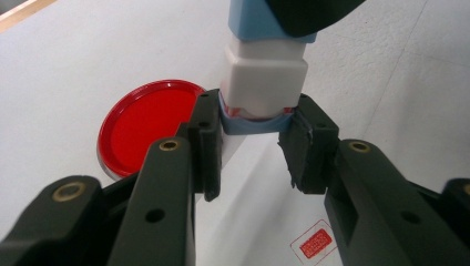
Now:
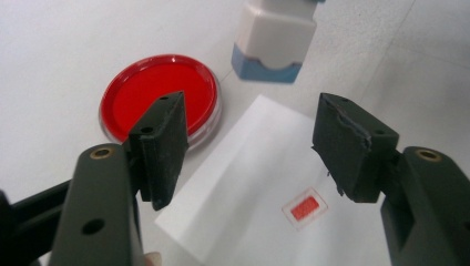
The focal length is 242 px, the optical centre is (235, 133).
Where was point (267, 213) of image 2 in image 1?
[274, 250]
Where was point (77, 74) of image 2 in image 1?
[78, 105]
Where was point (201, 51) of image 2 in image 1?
[200, 73]
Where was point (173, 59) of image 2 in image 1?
[169, 84]
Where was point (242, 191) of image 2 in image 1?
[246, 225]
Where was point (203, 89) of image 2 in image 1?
hidden
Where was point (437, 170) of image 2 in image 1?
on the gripper
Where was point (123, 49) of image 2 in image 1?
[124, 76]
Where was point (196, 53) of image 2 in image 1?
[196, 76]
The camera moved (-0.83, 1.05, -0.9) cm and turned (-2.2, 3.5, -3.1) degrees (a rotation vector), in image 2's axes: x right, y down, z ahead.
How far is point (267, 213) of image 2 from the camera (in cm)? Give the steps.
In image 1: (274, 250)
Lens distortion: small
Without the rotation = (274, 250) rotated by (2.2, -3.5, 3.1) degrees = (252, 239)
Shift in y = 239 − 213 = 26 px
Pixels from centre = 239 − 133 = 106 px
Depth = (focal length × move down − pixels from centre × move ahead) / shift = (242 × 1.05 − 106 × (-0.9)) / 26 = (254.1 − (-95.4)) / 26 = 349.5 / 26 = 13.4 cm
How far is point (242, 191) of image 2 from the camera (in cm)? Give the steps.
In image 1: (246, 225)
Lens distortion: small
Without the rotation = (246, 225) rotated by (2.2, -3.5, 3.1) degrees = (226, 215)
Shift in y = 215 − 191 = 24 px
Pixels from centre = 215 − 133 = 82 px
Depth = (focal length × move down − pixels from centre × move ahead) / shift = (242 × 1.05 − 82 × (-0.9)) / 24 = (254.1 − (-73.8)) / 24 = 327.9 / 24 = 13.7 cm
